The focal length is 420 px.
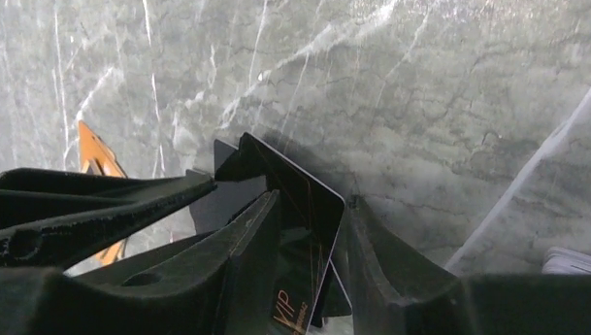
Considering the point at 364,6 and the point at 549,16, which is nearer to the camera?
the point at 549,16

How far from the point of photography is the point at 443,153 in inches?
4.82

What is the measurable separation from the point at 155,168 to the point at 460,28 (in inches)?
7.78

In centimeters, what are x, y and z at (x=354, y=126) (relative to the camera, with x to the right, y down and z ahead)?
(2.0, -1.4, 14.2)

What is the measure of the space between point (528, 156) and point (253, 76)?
0.107 m

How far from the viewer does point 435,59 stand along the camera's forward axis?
11.5 centimetres

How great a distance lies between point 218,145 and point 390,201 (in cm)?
9.1

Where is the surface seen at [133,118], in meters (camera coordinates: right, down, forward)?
(-0.096, -0.029, 0.257)

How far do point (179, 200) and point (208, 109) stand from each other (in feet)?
0.158

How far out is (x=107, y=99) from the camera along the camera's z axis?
275mm

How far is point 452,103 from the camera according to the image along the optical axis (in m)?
0.116

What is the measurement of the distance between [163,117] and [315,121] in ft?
0.362

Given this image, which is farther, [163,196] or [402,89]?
[163,196]

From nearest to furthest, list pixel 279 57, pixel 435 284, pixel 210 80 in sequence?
pixel 435 284 → pixel 279 57 → pixel 210 80

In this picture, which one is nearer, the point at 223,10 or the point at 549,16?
the point at 549,16

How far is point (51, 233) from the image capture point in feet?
0.445

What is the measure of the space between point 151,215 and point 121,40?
12.2 cm

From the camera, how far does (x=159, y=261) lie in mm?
183

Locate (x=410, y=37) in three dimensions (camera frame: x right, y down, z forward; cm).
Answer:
(3.4, -3.8, 11.8)

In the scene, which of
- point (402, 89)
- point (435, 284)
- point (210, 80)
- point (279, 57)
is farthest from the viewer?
point (210, 80)

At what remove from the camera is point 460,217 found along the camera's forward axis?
0.408 ft

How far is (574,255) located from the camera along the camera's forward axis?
0.103 m

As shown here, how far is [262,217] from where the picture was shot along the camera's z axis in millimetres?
118
